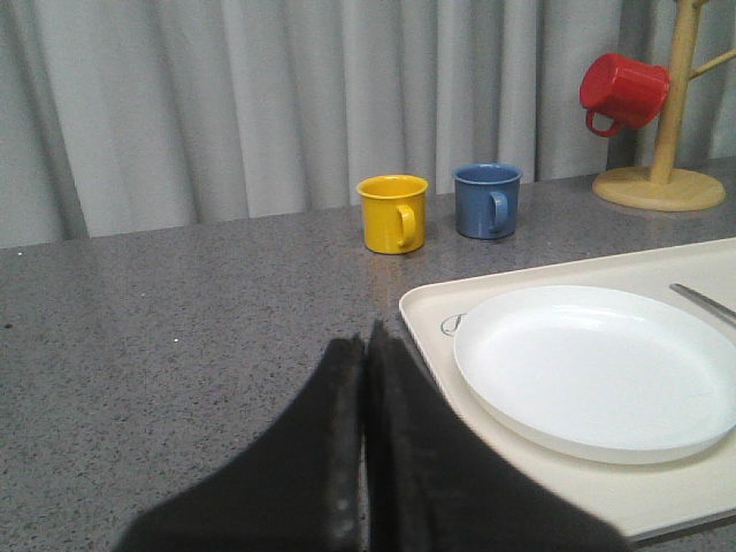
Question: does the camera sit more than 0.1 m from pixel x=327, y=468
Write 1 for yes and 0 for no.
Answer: 0

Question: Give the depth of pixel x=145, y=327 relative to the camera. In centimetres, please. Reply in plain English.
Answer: The range from the camera to pixel x=145, y=327 is 51.2 cm.

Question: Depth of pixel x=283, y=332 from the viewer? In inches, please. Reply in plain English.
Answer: Pixel x=283, y=332 sits 19.1 in from the camera.

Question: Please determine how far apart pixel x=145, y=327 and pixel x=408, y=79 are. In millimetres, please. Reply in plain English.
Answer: Pixel x=408, y=79 lies at a distance from pixel x=145, y=327 of about 469 mm.

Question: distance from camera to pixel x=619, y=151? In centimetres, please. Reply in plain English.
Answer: The depth of pixel x=619, y=151 is 86.2 cm.

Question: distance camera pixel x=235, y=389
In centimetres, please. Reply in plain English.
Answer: The range from the camera to pixel x=235, y=389 is 41.6 cm.

